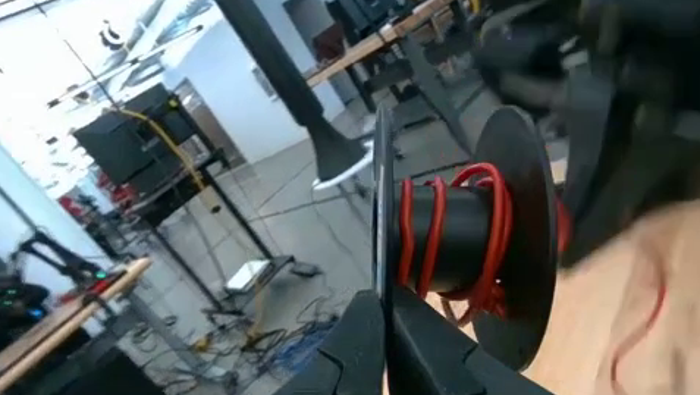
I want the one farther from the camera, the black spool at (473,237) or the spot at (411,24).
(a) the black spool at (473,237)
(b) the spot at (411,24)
b
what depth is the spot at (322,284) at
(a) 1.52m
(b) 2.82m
b
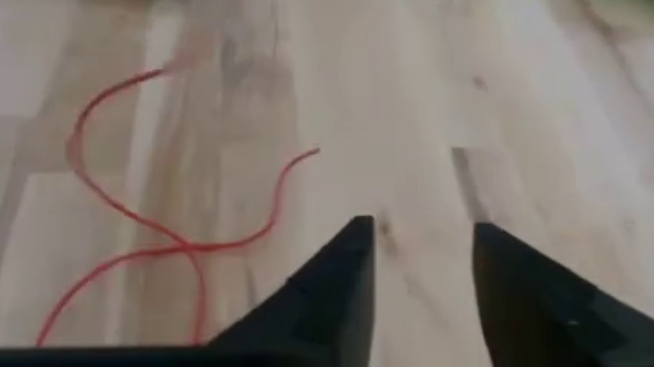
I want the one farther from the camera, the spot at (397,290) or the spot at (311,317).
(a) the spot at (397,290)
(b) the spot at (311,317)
a
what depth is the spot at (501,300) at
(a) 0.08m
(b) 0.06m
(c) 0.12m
a
